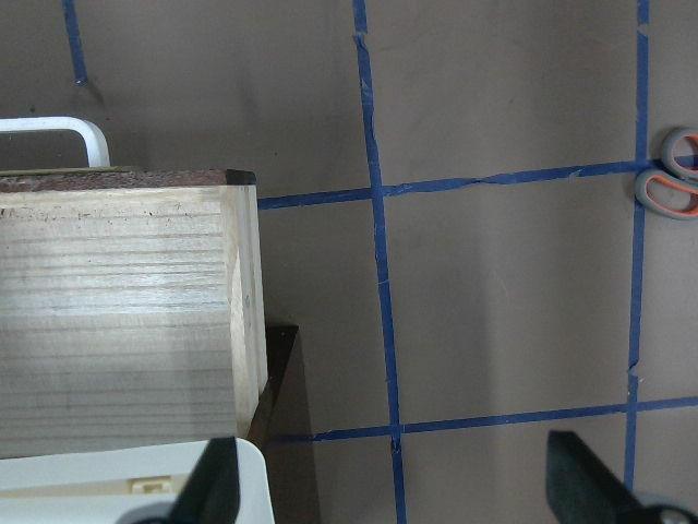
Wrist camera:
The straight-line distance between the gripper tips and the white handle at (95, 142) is 25.4 centimeters.
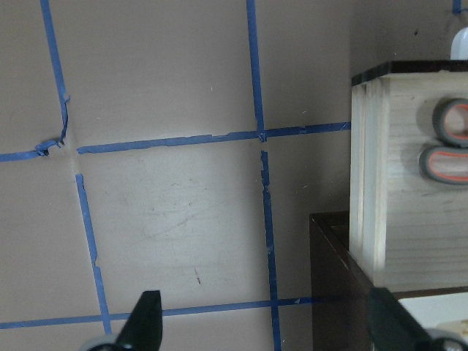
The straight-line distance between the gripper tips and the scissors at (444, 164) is 25.2 centimeters.
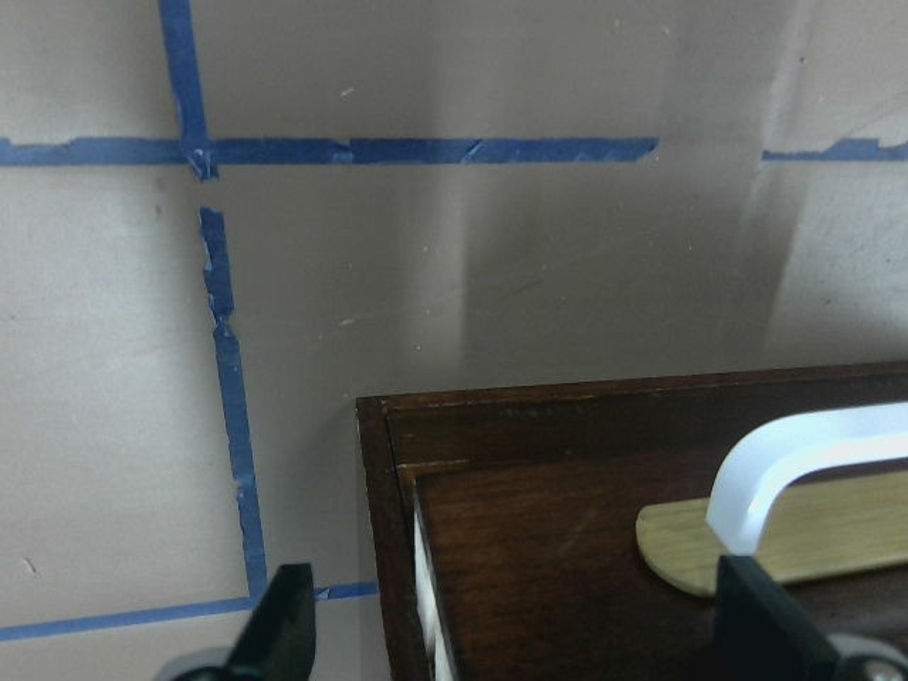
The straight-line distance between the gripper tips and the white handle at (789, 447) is 9.1 centimeters.
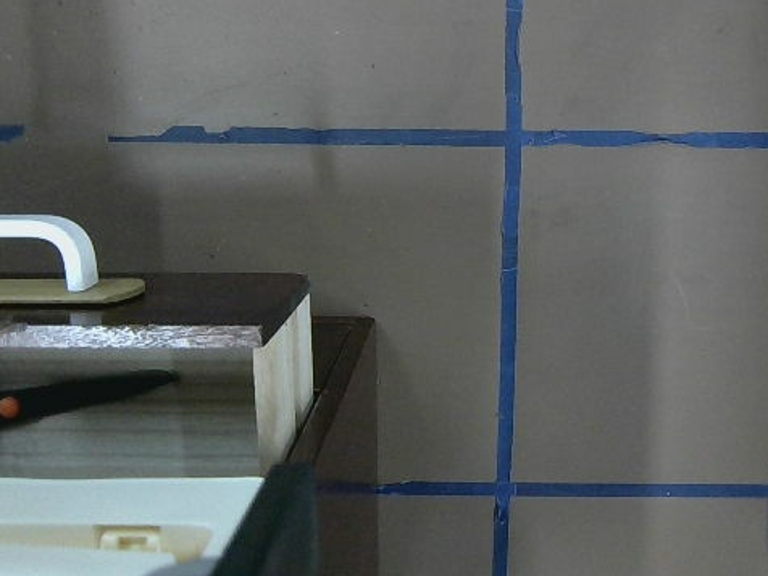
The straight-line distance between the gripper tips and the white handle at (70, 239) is 28.4 centimeters.
